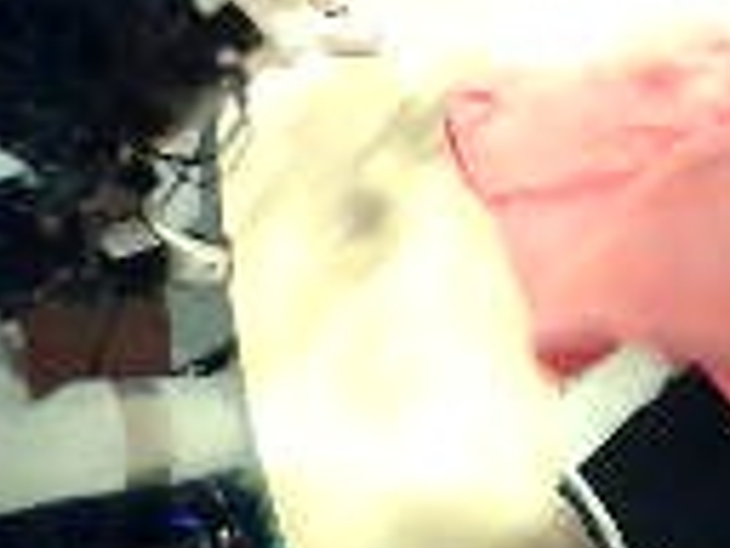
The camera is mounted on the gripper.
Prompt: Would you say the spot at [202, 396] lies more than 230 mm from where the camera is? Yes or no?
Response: Yes.

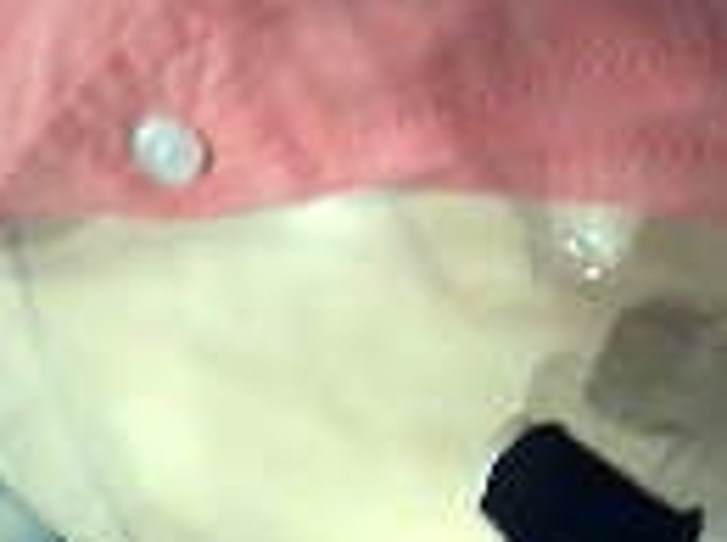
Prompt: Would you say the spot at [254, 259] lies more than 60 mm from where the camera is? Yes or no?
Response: Yes.

